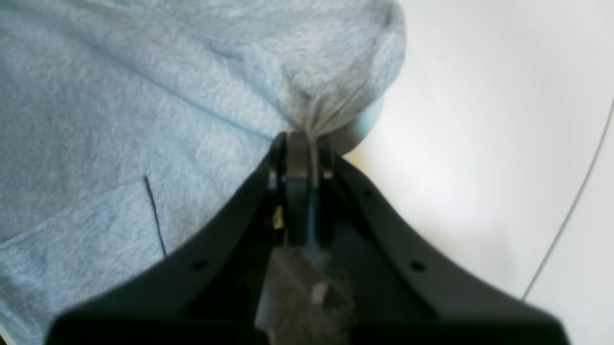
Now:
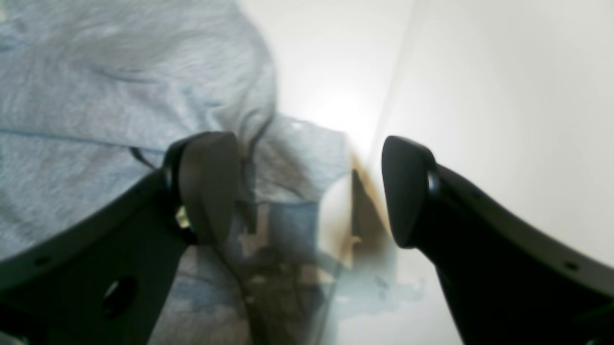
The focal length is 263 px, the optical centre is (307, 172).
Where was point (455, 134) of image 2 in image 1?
out of view
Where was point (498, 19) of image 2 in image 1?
out of view
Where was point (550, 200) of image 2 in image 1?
out of view
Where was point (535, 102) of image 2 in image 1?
out of view
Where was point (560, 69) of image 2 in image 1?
out of view
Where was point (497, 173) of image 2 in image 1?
out of view
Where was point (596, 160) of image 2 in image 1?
out of view
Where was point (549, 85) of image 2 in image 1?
out of view
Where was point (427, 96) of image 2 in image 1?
out of view
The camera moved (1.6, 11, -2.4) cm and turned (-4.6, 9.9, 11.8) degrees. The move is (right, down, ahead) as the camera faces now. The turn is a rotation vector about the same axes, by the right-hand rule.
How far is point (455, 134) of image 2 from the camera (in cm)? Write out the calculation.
Same point in image 1: out of view, so can't triangulate
Depth by eye: about 17.9 cm
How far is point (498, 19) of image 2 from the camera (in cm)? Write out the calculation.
Same point in image 1: out of view, so can't triangulate
Depth by eye: about 17.1 cm
